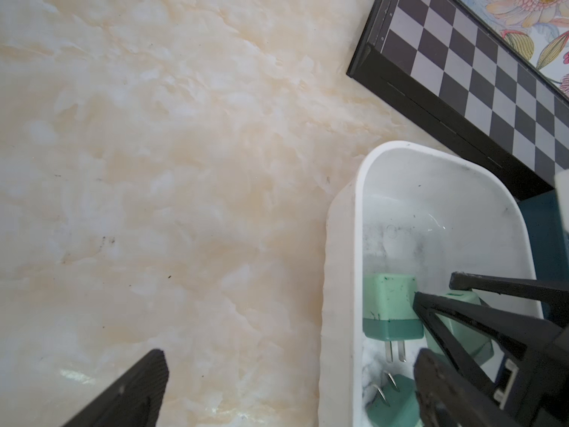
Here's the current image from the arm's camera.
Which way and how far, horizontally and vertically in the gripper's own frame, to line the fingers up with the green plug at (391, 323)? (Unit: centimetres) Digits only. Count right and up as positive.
[6.6, -4.4]

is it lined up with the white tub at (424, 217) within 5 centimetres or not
no

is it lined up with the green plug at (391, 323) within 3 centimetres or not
no

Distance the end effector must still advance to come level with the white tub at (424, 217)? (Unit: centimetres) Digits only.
15.8

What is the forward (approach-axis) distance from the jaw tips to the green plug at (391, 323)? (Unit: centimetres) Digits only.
5.9

